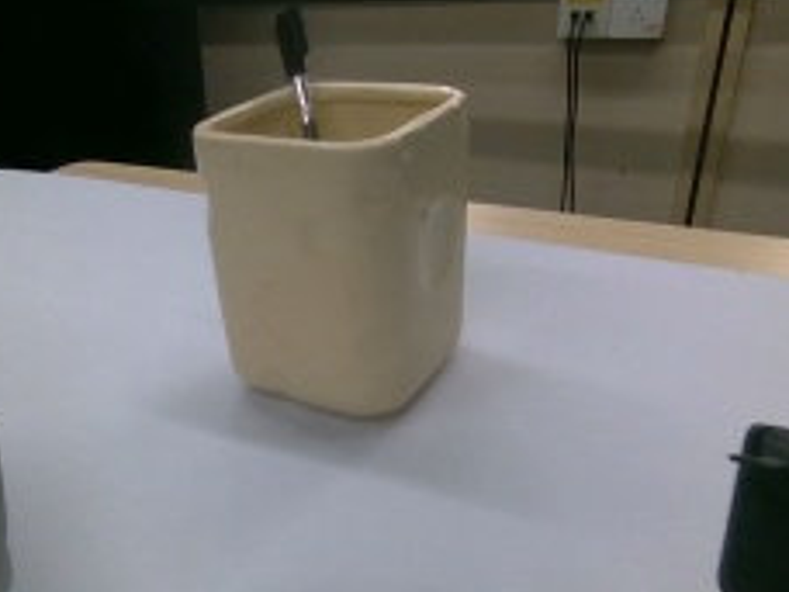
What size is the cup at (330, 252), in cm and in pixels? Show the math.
True span ≈ 13.3 cm
Edge pixels: (330, 84), (330, 410)
Apparent span = 410 - 84 = 326 px
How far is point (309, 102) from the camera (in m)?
0.302
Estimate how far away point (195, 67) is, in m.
1.368
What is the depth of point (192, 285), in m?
0.417
